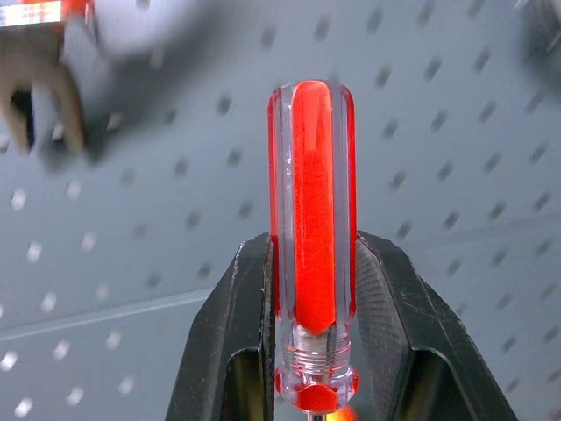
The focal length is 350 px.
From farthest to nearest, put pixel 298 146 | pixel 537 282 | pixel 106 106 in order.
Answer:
pixel 537 282, pixel 106 106, pixel 298 146

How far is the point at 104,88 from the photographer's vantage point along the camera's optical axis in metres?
0.134

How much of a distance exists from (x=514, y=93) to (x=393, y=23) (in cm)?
6.6

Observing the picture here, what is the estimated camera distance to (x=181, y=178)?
147 millimetres

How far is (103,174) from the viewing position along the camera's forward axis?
5.57 inches

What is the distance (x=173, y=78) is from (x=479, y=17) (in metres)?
0.134

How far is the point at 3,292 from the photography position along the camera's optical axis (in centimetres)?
14.5

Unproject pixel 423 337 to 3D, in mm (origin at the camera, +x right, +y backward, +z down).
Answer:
(25, -61, 22)

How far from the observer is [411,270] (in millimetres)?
76

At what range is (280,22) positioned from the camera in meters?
0.140

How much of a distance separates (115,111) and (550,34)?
191 millimetres

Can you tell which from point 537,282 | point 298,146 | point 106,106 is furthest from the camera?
point 537,282

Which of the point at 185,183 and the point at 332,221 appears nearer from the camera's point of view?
the point at 332,221

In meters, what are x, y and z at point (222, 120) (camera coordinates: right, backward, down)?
(-0.025, -0.144, -0.039)

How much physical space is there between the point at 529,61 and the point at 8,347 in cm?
26.6

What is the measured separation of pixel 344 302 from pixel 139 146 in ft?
0.342

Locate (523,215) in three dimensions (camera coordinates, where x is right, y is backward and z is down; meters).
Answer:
(0.120, -0.169, 0.000)

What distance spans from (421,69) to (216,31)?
0.293 feet

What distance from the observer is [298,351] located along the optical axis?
9.1cm

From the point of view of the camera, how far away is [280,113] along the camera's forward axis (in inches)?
3.47

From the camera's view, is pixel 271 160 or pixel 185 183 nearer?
pixel 271 160

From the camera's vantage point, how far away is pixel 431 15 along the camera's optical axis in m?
0.147

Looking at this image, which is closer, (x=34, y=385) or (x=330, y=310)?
(x=330, y=310)
